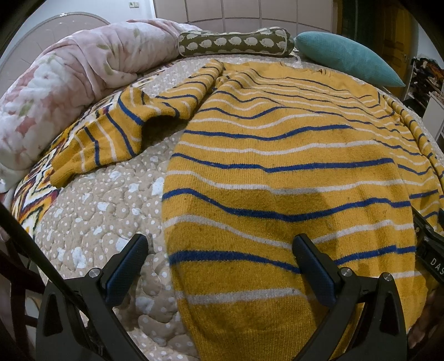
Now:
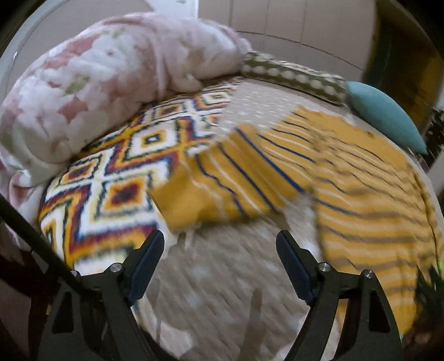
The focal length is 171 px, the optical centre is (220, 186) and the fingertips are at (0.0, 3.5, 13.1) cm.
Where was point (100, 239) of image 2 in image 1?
[30, 207]
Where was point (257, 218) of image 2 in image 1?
[113, 163]
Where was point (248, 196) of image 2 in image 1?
[114, 148]
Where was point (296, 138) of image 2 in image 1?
[188, 84]
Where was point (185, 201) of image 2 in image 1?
[67, 163]
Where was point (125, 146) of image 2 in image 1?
[64, 142]
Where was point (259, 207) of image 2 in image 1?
[117, 155]
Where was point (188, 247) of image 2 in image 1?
[59, 196]
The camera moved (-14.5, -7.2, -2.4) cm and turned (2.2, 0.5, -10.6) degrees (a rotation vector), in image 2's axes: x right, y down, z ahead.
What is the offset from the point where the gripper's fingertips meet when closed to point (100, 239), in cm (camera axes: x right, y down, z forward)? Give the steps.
In image 1: (30, 207)
Lens distortion: too large to triangulate
Depth by eye ≈ 14.9 cm
Right of the camera ≈ -13.4 cm
Down from the camera ≈ 5.9 cm
From the fingertips = (right, down, depth) − fingertips = (-13.4, 5.9, 14.9) − (0.0, 3.5, 13.1) = (-13.4, 2.4, 1.8) cm
Would closing now pinch that exact spot? no
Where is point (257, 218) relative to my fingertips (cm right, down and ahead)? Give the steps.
In image 1: (113, 163)
Lens distortion: too large to triangulate
Depth by eye ≈ 17.3 cm
Right of the camera = (x − centre x) × depth / focal length = (257 − 220) × 17.3 / 171 = 3.7 cm
Down from the camera = (y − centre y) × depth / focal length = (218 − 186) × 17.3 / 171 = 3.2 cm
From the fingertips = (right, down, depth) − fingertips = (3.7, 3.2, 17.3) − (0.0, 3.5, 13.1) = (3.7, -0.3, 4.2) cm
Would closing now pinch that exact spot? no
